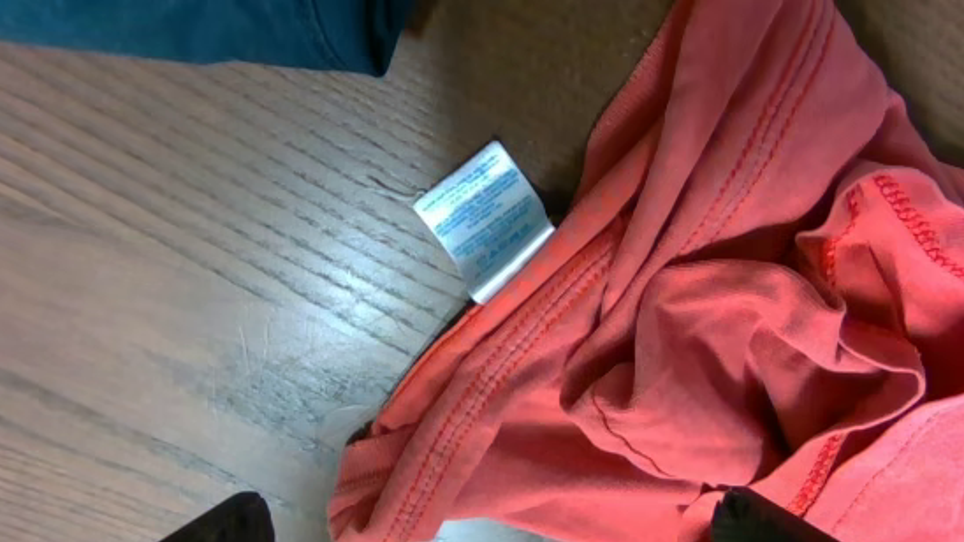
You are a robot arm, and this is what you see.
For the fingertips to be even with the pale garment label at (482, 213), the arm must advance 9.7 centimetres.
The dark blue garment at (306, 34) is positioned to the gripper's left.
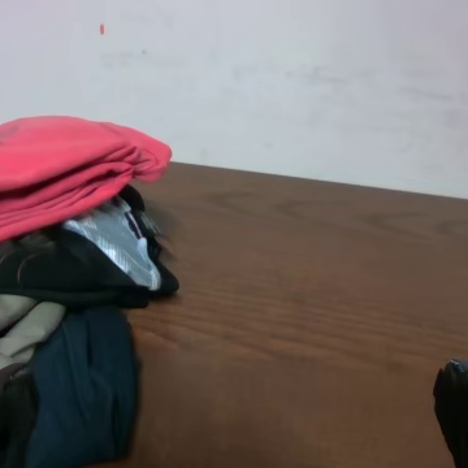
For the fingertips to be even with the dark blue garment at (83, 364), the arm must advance 11.9 centimetres.
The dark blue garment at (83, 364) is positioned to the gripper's left.
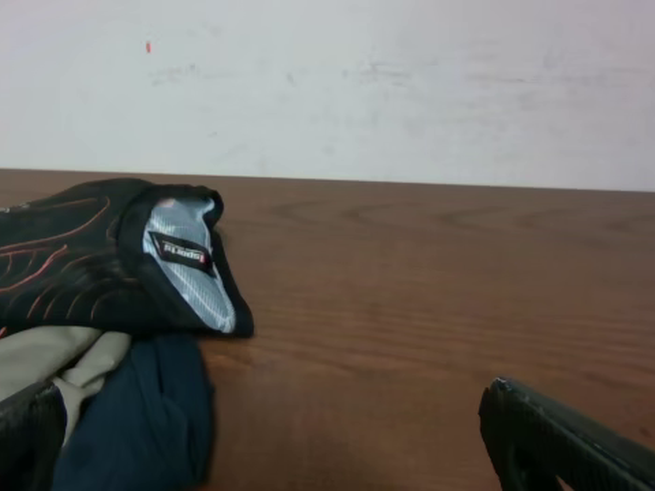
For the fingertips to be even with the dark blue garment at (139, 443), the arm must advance 8.9 centimetres.
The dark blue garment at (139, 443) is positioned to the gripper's left.
